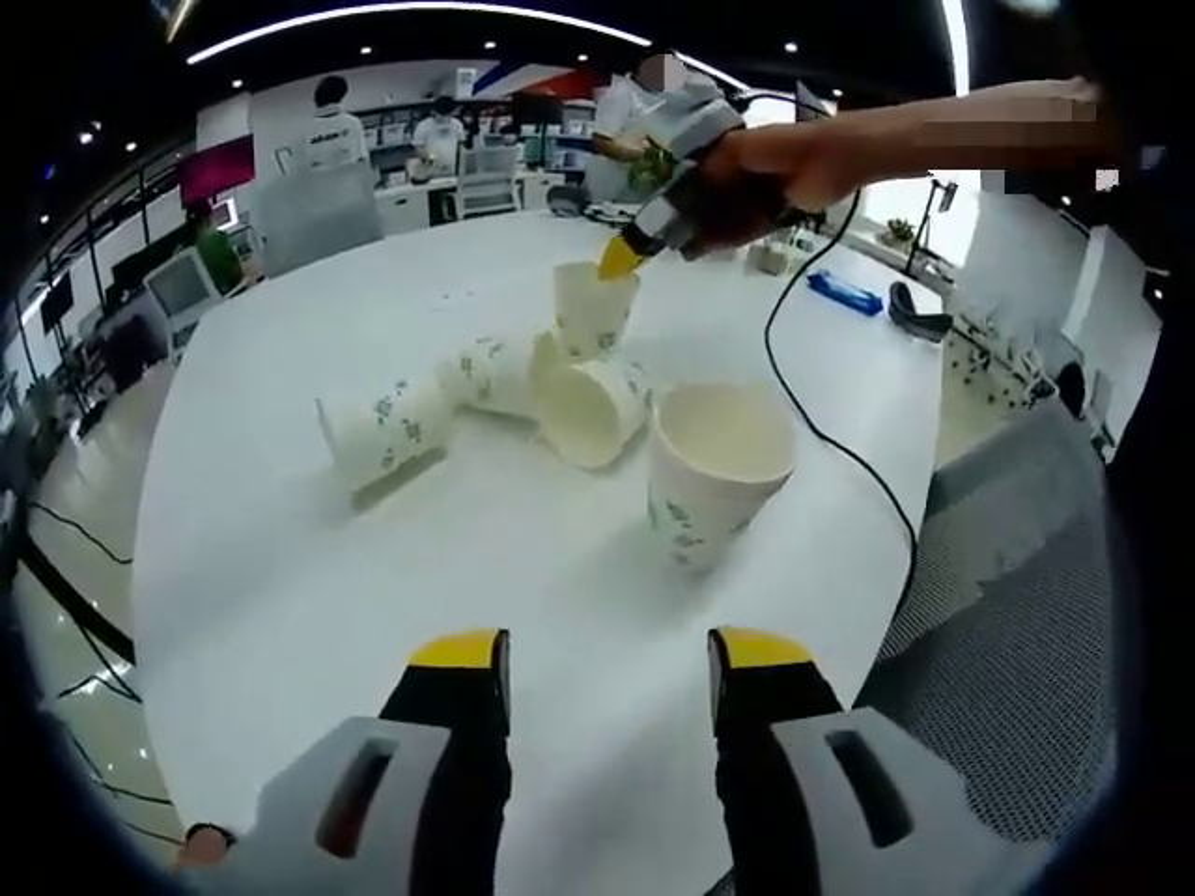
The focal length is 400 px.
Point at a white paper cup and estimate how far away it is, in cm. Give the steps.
Pixel: (492, 374)
Endpoints: (498, 337), (503, 414)
Span in the image = √((503 - 498)² + (414 - 337)²) = 77 px
True span ≈ 6.0 cm
Depth = focal length · true span / span in the image = 400 · 6.0 / 77 = 31.2 cm
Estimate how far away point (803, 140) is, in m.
0.180
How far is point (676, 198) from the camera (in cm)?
24.9
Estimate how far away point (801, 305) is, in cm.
62.9
